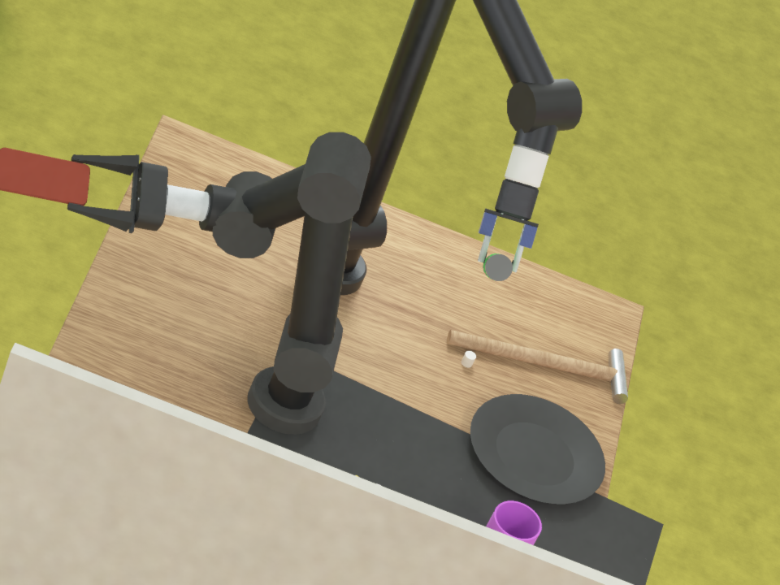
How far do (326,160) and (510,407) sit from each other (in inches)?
28.27

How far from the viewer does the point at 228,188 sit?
3.85 meters

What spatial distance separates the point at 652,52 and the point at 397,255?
261.6 cm

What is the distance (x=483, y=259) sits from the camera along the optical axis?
12.569ft

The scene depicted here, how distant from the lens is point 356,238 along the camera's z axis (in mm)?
4167

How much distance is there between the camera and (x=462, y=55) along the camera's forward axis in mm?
6519

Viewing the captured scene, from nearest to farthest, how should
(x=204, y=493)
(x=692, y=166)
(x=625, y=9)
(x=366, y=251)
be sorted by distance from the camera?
(x=204, y=493)
(x=366, y=251)
(x=692, y=166)
(x=625, y=9)

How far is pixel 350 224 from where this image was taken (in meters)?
3.74

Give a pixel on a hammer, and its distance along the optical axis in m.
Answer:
(551, 361), 4.273 m

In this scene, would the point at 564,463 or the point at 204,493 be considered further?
the point at 564,463

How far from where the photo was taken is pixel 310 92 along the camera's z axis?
20.333 feet

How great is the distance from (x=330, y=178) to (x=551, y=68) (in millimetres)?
3058

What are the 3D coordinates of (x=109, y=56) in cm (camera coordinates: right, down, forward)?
(-69.0, -58.0, 604.0)

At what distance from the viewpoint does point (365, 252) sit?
435.1 centimetres

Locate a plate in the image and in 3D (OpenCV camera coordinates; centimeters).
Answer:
(538, 448), at (24.9, 26.3, 413.1)

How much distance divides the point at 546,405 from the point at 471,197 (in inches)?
77.18

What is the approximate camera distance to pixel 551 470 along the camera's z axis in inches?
161.61

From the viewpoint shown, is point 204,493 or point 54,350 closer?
point 204,493

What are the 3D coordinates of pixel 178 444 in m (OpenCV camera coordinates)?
(-0.287, 0.207, 3.338)
